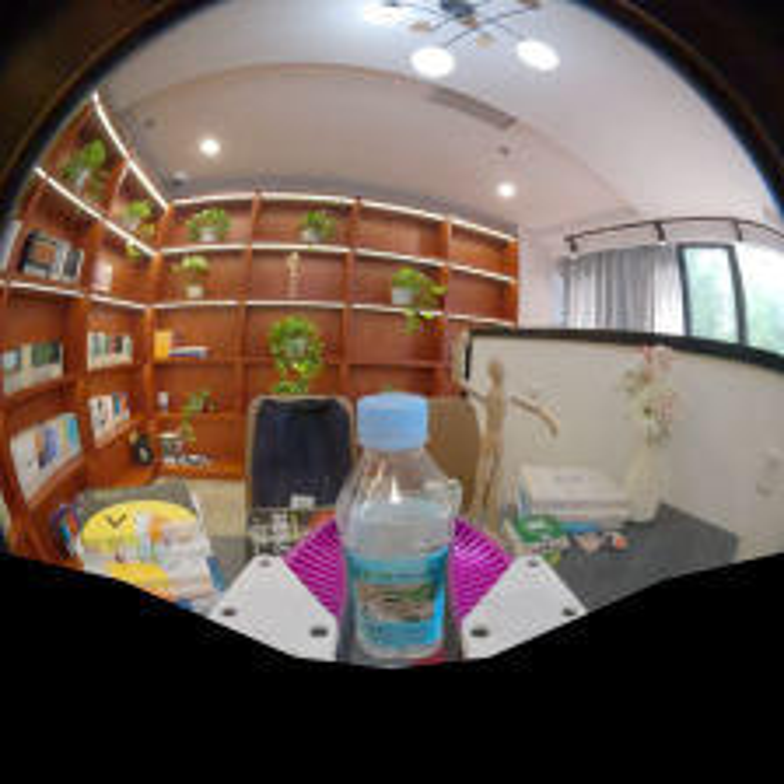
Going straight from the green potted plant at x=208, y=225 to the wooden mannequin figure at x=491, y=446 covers 2.39 m.
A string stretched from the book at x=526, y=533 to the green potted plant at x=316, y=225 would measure 2.31 m.
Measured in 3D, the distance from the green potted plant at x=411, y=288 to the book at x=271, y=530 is 2.20 m.
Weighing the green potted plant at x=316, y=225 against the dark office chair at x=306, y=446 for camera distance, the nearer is the dark office chair.
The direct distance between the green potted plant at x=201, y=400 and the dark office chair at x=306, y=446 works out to 1.63 m.
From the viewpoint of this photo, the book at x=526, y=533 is 0.38 m away.
